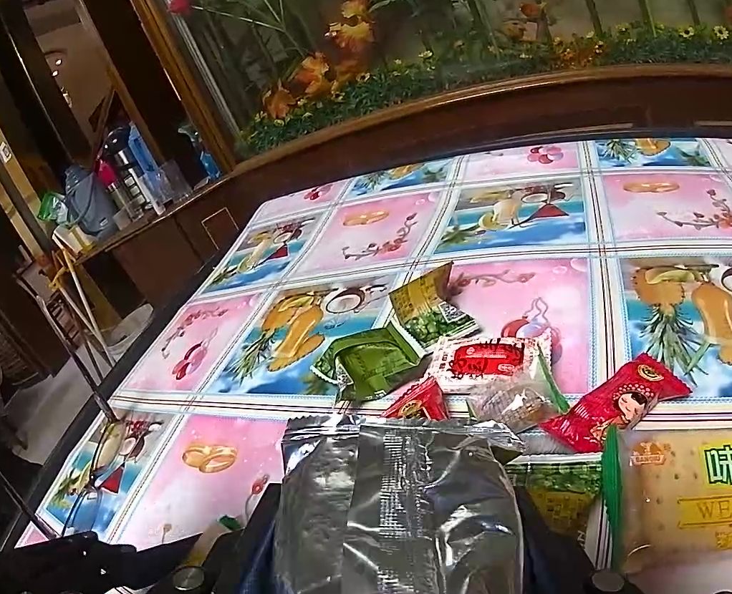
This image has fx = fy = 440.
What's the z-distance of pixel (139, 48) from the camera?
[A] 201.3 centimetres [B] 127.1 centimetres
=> B
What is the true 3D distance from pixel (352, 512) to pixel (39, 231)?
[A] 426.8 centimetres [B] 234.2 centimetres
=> B
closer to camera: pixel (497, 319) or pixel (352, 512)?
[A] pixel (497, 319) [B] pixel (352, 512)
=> B
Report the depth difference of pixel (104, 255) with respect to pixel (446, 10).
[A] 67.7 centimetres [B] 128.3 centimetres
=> A
